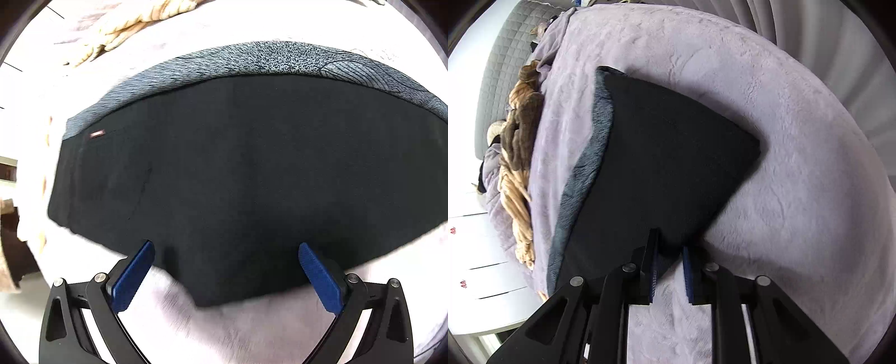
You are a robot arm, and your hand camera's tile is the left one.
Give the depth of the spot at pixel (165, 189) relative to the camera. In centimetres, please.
13.2 cm, roughly.
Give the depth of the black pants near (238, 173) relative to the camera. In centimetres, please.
11.3 cm, roughly.
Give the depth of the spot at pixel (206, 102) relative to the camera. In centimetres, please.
12.3 cm, roughly.
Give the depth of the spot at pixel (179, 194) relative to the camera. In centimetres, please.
12.7 cm, roughly.
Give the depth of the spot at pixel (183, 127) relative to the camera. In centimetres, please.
12.8 cm, roughly.
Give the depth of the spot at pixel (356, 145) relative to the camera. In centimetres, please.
9.0 cm, roughly.
